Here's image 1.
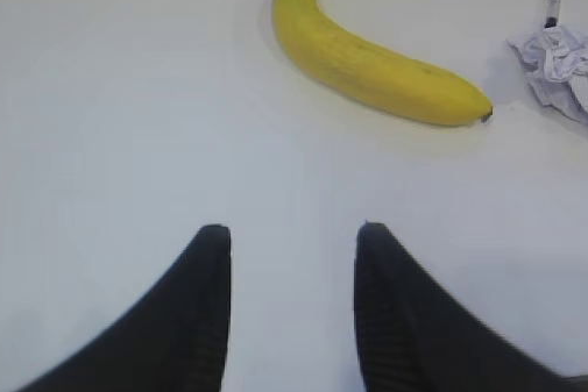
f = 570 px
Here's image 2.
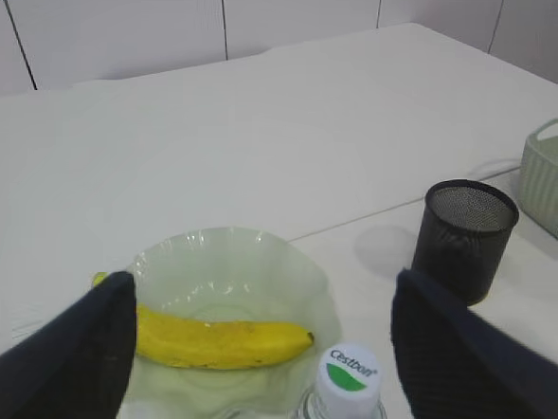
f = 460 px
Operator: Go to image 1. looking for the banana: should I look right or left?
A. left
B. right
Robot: B.
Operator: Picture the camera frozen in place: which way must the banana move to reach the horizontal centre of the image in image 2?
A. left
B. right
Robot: B.
